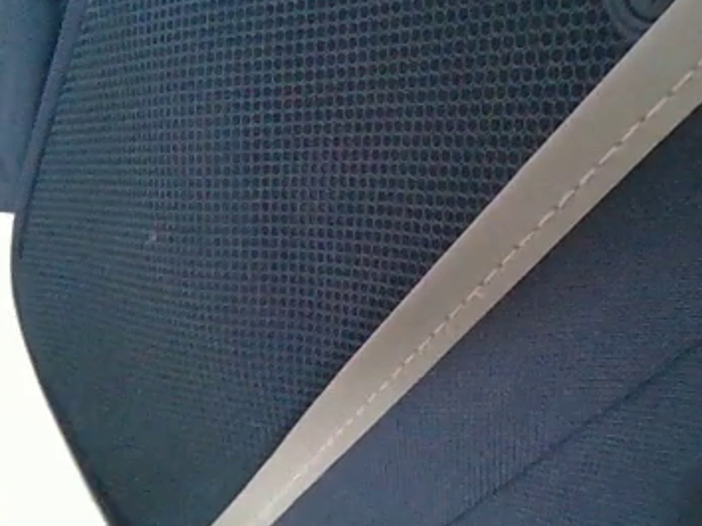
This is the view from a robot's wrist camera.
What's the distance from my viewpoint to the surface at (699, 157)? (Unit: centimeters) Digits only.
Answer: 7.9
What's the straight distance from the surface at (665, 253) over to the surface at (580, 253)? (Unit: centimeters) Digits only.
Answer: 1.0
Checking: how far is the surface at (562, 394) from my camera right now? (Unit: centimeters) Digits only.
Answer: 9.6
